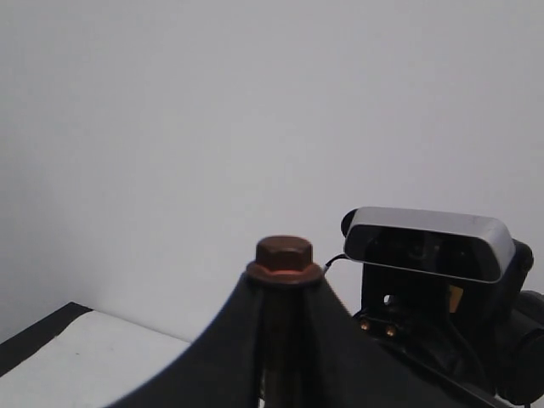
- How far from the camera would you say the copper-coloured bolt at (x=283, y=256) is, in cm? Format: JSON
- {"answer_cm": 10.5}
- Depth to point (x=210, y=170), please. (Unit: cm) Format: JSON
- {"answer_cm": 61.3}
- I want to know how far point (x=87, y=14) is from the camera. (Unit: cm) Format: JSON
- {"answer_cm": 59.1}
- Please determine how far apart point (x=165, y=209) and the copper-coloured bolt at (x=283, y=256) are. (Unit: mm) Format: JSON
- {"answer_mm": 567}
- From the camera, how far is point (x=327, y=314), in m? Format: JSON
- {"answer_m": 0.090}
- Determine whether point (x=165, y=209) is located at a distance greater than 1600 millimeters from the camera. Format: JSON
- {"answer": false}
